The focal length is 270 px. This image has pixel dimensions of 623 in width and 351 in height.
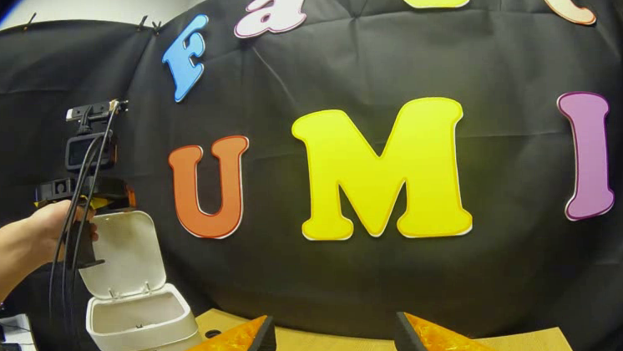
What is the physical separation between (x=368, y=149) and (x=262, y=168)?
259 mm

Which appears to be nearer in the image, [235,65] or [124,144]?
[235,65]

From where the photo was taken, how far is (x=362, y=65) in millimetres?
538

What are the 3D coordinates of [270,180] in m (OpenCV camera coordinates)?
(-0.097, 0.013, 0.623)

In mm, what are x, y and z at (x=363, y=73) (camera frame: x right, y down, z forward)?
(107, -254, 535)

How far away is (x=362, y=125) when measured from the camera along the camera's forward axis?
20.82 inches

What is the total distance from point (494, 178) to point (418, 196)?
0.512ft

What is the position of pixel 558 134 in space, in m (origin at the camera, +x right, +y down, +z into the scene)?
(0.474, -0.110, 0.351)

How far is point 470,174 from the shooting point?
0.435 metres

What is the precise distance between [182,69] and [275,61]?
39.4 centimetres

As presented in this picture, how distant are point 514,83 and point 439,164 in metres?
0.265

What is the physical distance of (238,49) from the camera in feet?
2.292

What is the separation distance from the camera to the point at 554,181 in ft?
1.171

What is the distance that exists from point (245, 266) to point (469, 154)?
2.016ft

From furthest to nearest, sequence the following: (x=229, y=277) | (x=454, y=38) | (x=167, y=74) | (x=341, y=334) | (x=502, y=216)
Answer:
(x=167, y=74), (x=229, y=277), (x=341, y=334), (x=454, y=38), (x=502, y=216)

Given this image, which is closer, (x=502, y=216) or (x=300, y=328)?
(x=502, y=216)

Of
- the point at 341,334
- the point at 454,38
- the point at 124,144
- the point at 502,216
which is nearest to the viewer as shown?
the point at 502,216

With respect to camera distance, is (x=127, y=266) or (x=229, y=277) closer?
(x=127, y=266)

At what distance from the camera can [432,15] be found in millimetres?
480

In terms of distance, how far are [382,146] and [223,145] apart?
41.5 cm

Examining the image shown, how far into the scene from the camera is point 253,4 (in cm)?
69.6

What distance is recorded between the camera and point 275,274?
0.629 meters

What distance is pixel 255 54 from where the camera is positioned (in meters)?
0.670
